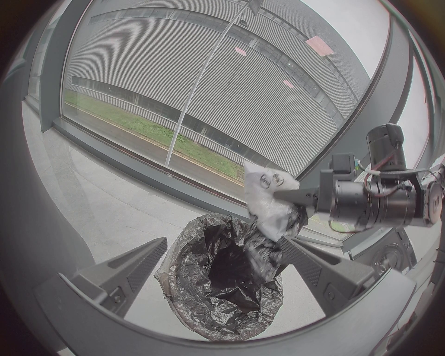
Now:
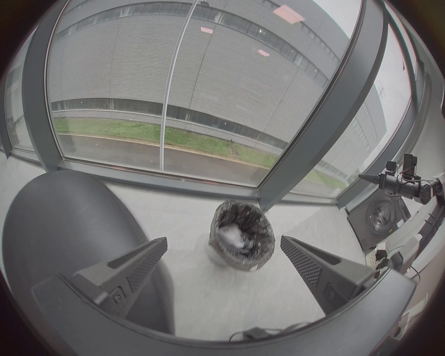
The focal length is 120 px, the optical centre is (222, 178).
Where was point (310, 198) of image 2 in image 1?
[315, 235]
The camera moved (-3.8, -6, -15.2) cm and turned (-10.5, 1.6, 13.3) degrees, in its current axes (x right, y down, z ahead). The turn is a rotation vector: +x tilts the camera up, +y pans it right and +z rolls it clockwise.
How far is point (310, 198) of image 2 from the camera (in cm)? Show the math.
Same point in image 1: (315, 235)
Lens distortion: too large to triangulate
Depth by eye ≈ 104.4 cm
